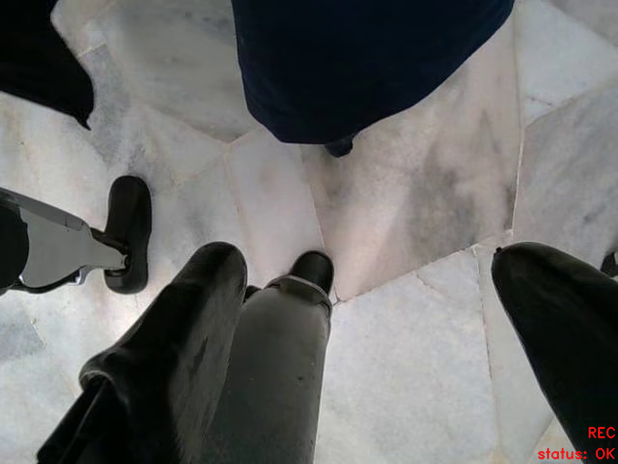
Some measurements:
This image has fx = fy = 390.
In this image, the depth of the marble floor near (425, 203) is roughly 61.3 centimeters.
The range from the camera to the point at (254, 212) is 63.1 centimeters.
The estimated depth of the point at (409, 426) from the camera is 64.2 centimeters.
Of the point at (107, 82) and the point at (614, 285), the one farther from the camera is the point at (107, 82).
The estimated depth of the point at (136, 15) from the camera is 61.8 centimeters.
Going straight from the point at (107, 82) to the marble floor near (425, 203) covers 54.8 centimeters.
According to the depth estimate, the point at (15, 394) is 67.7 centimeters from the camera.
